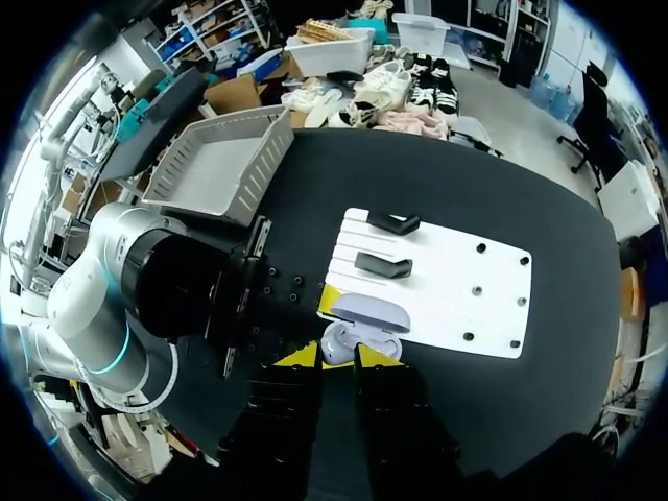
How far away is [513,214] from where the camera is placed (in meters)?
0.271

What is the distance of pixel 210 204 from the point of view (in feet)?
1.283

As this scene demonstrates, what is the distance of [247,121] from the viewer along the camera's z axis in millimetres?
377

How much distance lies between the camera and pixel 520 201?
0.898 ft

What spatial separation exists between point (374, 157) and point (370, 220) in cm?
14.4

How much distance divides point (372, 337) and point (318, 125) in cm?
81.6

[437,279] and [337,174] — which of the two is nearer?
[437,279]

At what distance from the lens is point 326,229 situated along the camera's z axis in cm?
32.1

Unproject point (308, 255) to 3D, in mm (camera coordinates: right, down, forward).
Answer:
(-43, -10, 315)

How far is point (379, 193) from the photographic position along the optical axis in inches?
12.67

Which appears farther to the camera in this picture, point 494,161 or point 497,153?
point 497,153

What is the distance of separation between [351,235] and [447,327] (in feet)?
0.585

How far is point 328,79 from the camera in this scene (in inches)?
27.63

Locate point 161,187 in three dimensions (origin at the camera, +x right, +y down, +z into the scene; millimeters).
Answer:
(-444, -188, 396)

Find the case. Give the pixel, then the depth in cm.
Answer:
(362, 327), 12.2 cm

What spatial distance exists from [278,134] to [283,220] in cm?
16.4

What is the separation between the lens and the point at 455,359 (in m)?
0.238

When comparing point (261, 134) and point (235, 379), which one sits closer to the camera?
point (235, 379)
